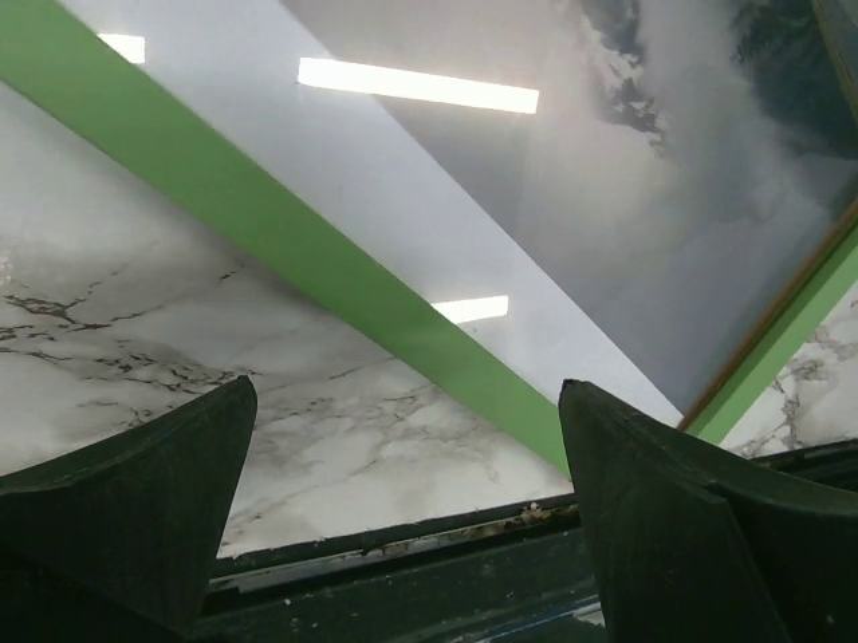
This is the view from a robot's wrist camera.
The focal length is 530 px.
> Is the gripper pointing at the marble at [132, 308] tightly enough, meaning within 0.043 meters? Return JSON.
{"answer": false}
> Is the gripper pointing at the green strip at [55, 60] tightly enough, meaning within 0.05 meters? Return JSON.
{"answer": false}
> How far away along the pointing direction is the marble at [132, 308] from the gripper fingertips, in metres? Return JSON.
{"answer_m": 0.022}
> Quick check: fingertips to the green strip at [55, 60], along the approach axis, how far, in metres? Return JSON.
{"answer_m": 0.049}
